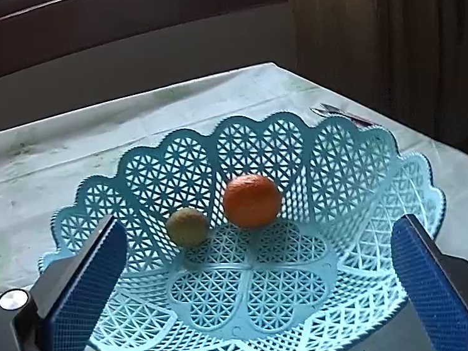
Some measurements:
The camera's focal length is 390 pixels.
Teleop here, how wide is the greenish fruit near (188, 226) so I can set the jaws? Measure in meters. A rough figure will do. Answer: 0.03 m.
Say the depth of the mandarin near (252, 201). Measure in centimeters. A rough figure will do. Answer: 24 cm.
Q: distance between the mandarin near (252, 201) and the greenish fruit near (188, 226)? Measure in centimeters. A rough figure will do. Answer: 4 cm.
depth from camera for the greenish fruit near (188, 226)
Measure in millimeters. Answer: 239 mm.
